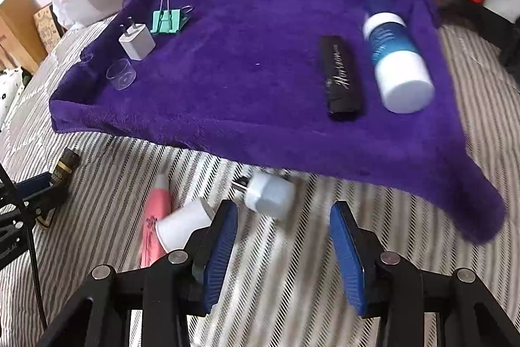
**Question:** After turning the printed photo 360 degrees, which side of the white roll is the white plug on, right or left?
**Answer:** right

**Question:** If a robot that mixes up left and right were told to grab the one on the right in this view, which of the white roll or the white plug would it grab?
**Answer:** the white roll

